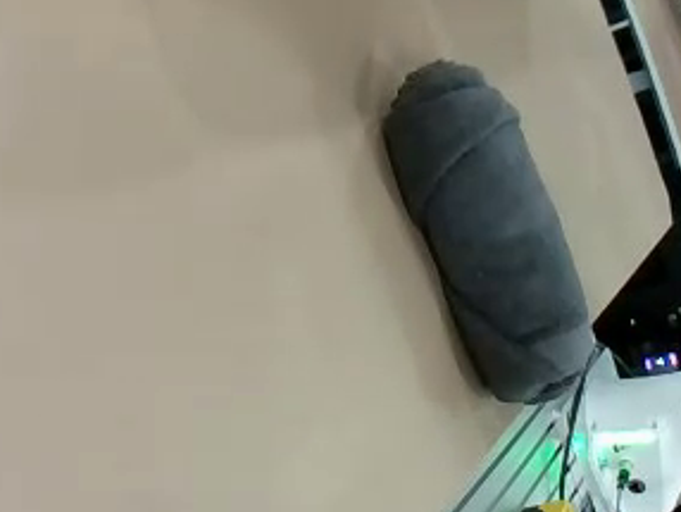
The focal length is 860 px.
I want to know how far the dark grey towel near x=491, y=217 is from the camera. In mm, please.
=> 486
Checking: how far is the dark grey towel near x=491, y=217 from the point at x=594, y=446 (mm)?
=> 605
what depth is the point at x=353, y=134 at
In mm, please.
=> 487
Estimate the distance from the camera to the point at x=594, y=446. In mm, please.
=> 991
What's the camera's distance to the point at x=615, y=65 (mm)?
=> 1070
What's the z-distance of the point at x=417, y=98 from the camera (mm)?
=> 487
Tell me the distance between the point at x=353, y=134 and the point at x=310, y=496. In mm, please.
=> 210
